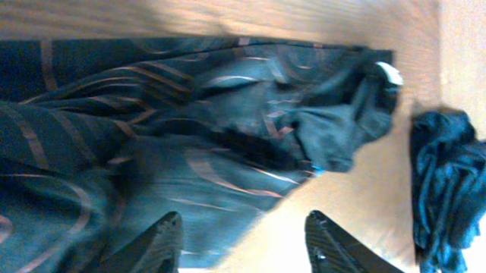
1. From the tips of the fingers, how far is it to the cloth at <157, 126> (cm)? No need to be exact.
8
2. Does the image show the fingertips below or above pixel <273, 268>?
above
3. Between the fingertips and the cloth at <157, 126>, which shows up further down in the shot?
the fingertips
